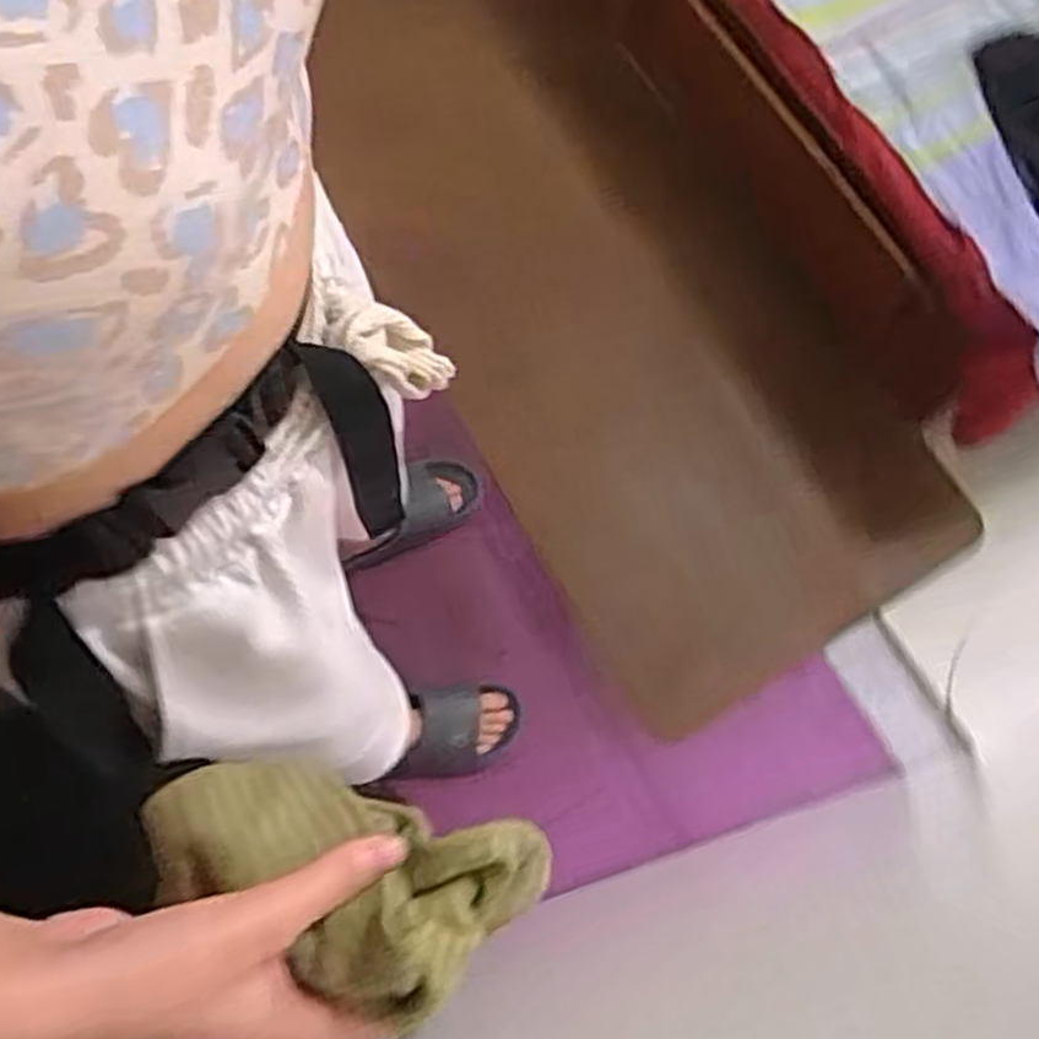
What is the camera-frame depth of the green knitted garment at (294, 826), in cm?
35.0
